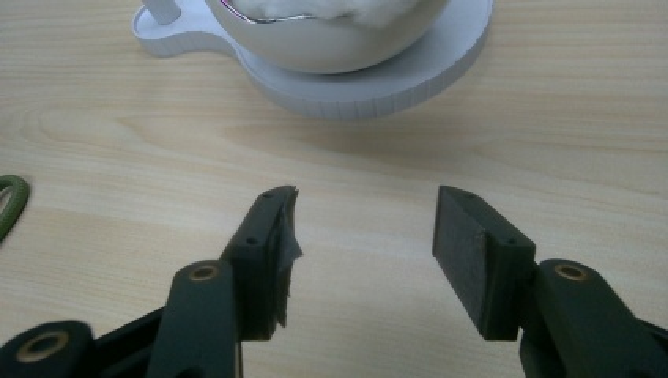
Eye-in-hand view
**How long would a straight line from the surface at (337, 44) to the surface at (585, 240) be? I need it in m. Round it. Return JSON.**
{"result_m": 0.13}

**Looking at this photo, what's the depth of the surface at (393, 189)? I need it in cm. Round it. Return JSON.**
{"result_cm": 17}

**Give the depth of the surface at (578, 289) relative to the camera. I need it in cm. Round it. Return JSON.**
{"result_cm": 6}

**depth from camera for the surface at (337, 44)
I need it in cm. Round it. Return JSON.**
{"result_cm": 15}

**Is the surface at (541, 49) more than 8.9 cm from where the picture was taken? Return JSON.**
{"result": true}

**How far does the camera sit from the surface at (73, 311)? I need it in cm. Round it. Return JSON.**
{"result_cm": 17}

